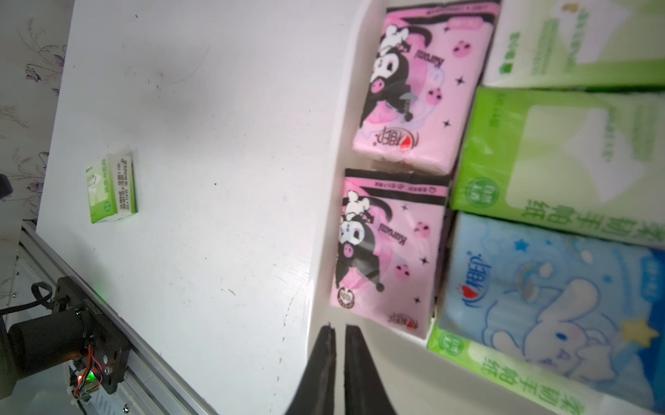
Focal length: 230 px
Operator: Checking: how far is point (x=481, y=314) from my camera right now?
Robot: 9.9cm
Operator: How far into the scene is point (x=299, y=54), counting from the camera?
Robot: 20.8cm
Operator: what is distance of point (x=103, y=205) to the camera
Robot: 28.4cm
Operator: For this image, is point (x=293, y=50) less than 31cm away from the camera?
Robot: yes
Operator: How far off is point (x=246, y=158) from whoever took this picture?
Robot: 22.9cm
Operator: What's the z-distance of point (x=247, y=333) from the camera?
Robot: 22.3cm
